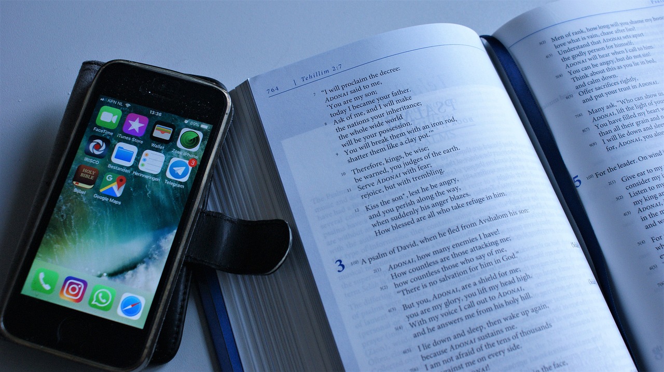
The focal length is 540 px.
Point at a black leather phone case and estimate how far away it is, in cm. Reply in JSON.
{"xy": [205, 239], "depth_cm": 22.1}
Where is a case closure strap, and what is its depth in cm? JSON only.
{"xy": [238, 243], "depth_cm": 22.0}
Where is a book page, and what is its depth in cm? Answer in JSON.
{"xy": [430, 213], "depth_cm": 21.5}
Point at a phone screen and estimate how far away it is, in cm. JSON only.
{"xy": [118, 211], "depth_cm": 21.9}
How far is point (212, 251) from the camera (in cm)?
22.0
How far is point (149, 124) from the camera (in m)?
0.231
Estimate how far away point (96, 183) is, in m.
0.222
